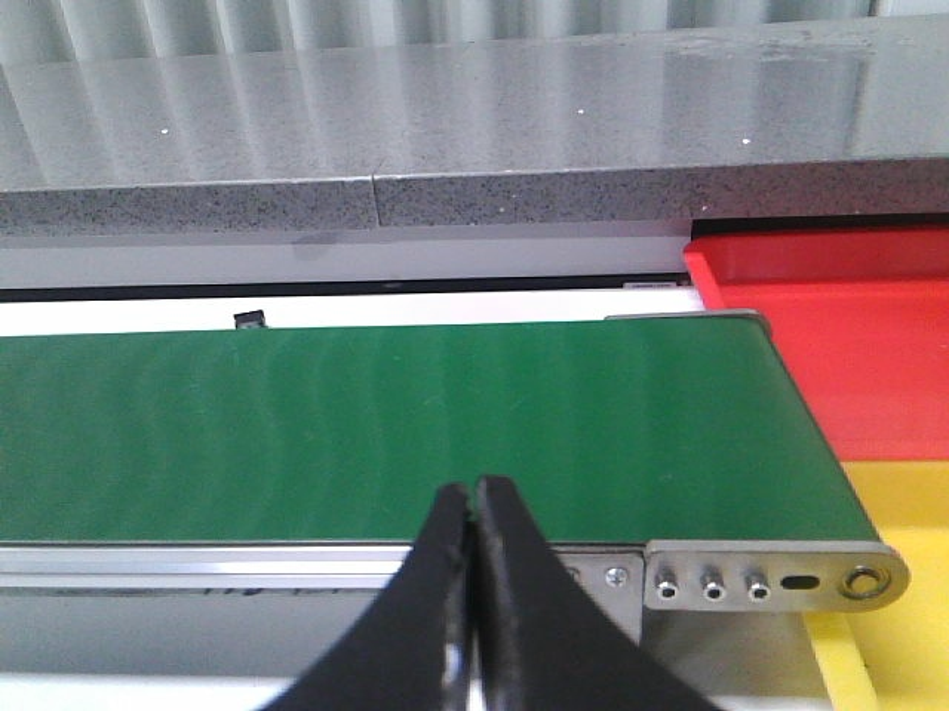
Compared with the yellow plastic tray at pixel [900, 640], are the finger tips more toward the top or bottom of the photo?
top
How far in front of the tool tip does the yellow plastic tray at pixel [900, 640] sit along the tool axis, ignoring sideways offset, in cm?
12.1
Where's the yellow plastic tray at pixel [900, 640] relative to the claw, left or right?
right
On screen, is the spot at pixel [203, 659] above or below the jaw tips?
below
